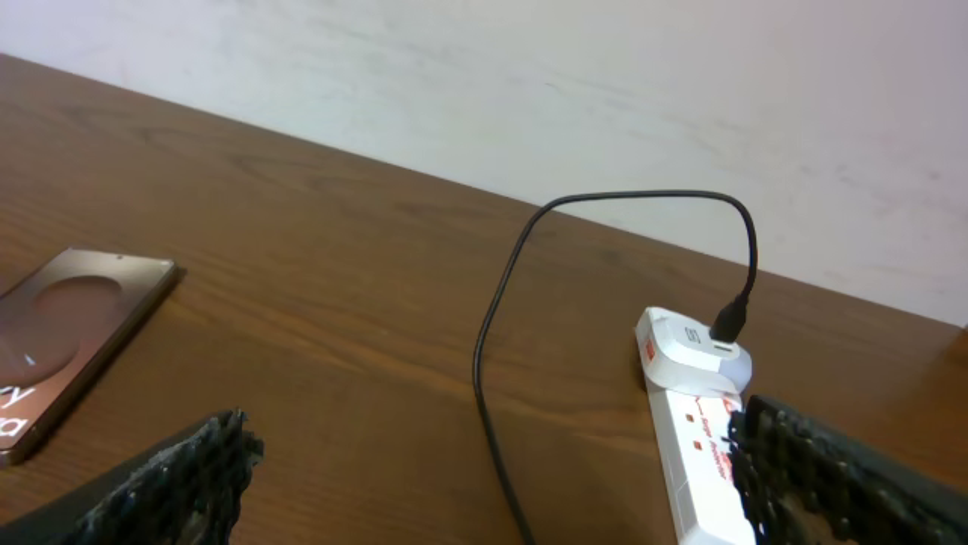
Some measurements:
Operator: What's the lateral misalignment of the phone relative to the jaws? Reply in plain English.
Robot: The lateral offset of the phone from the gripper fingertips is 24.8 cm left.
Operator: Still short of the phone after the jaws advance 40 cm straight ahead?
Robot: No
